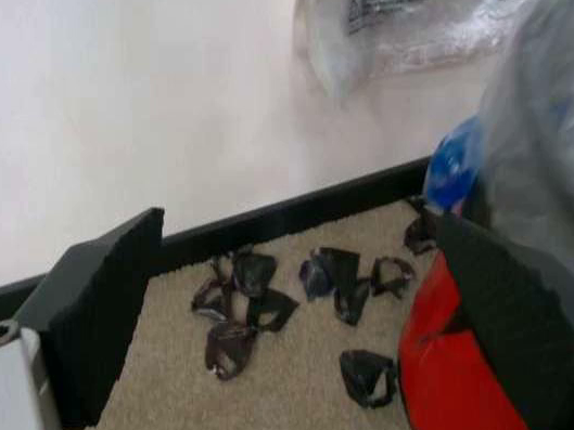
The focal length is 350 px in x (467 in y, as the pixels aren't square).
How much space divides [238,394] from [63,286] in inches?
14.17

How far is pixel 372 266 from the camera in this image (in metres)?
0.503

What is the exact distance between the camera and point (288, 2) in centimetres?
38.7

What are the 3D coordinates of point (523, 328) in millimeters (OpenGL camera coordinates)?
(57, -21, -87)

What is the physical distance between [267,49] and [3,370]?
381mm

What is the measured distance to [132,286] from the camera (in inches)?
4.03

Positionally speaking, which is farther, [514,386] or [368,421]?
[368,421]

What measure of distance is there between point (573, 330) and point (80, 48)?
0.413 metres

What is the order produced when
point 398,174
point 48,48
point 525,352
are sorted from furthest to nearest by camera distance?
1. point 398,174
2. point 48,48
3. point 525,352

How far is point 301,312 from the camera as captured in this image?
0.467 m

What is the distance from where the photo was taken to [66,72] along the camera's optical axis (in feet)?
1.174

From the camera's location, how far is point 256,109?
0.437 metres

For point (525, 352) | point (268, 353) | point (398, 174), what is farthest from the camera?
point (398, 174)

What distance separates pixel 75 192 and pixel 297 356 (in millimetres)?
315

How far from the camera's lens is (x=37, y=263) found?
45.8 centimetres

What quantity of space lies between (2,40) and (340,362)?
43.6 cm

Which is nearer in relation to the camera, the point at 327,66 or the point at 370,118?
the point at 327,66

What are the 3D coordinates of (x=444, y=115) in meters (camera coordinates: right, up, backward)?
(0.225, 0.107, -0.518)

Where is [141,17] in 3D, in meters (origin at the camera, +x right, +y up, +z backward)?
(-0.148, 0.151, -0.354)

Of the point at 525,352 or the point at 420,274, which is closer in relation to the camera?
the point at 525,352

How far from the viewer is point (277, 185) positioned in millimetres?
503

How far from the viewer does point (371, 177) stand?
0.540m

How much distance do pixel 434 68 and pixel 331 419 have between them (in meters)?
0.360
